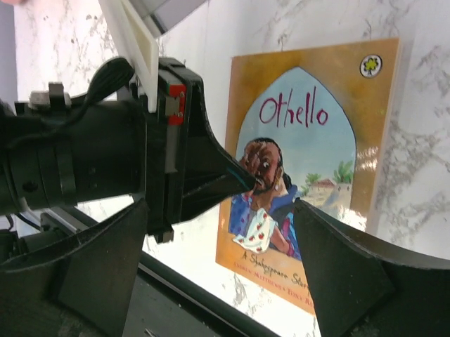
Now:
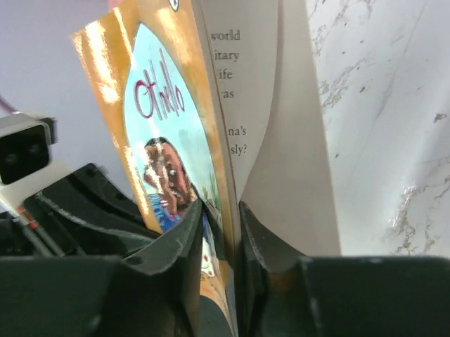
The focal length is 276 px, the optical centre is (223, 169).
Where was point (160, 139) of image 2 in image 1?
moved
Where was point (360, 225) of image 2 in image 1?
[221, 125]
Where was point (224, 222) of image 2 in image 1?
moved
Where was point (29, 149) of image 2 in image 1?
moved
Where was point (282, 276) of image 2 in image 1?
on the gripper
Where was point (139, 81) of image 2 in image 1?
moved
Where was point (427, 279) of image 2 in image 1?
on the gripper
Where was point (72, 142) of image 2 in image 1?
out of view
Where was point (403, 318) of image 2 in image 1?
on the gripper
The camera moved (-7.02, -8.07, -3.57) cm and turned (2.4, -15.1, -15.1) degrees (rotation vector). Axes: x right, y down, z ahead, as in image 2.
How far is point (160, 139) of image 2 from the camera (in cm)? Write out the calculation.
Same point in image 1: it moved, so can't triangulate
Estimated depth ≈ 15.4 cm
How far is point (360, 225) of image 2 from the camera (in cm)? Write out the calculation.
Same point in image 1: (221, 125)
Lens distortion: small
Without the rotation = (221, 125) rotated by (-2.4, 15.1, 15.1) degrees = (305, 146)
Parallax in y = 146 - 225 = -79 px
Pixels from centre = 146 - 169 = -23 px
Depth = (focal length · move down - pixels from centre · move ahead) / parallax = (276 · (-8.07) - (-23) · (-3.57)) / (-79) = (-2227.32 - 82.11) / (-79) = -2309.43 / (-79) = 29.2 cm
